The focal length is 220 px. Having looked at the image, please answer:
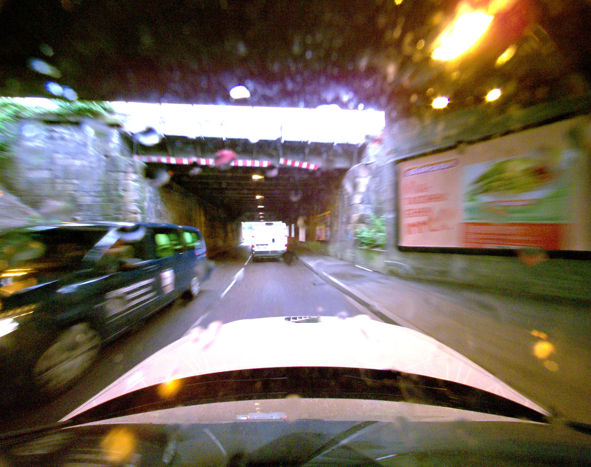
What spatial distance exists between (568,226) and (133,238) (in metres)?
8.28

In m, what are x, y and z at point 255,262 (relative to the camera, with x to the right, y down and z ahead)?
(-2.46, 1.65, 12.30)

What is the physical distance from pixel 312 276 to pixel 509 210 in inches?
227

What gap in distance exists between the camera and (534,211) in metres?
4.73

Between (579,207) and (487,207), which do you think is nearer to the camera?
(579,207)

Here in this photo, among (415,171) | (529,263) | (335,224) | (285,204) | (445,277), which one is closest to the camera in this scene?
(529,263)

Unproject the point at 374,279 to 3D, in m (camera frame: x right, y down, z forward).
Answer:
(2.27, 1.41, 6.67)

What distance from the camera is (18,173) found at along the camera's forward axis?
7885mm

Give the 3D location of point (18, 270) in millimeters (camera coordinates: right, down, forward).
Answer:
(-2975, 399, 2343)

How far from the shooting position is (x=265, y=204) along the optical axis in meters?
22.1

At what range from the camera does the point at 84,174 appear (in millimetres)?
8173

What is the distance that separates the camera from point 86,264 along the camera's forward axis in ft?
8.65

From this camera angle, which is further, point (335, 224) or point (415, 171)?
point (335, 224)

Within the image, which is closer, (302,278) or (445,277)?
(445,277)

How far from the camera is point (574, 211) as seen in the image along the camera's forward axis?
434cm

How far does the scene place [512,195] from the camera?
4973 mm

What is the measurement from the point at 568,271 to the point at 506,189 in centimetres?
196

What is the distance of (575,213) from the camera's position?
4.31m

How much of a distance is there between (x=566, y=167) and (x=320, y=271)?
257 inches

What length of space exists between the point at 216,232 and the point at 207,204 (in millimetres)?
3797

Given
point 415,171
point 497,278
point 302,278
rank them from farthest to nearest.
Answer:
point 302,278 → point 415,171 → point 497,278

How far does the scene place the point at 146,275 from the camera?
3470mm

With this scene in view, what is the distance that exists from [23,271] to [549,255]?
8247 mm
